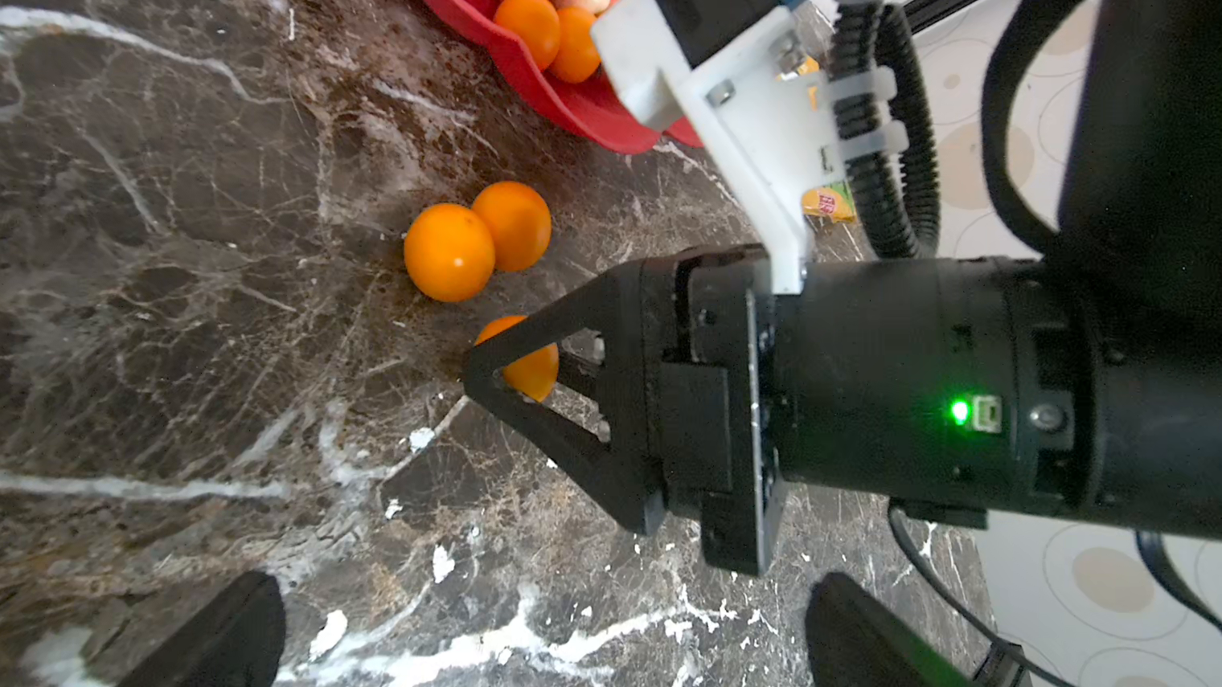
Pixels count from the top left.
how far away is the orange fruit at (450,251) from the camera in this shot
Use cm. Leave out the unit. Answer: 18.2
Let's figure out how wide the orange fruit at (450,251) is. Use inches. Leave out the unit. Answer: 1.2
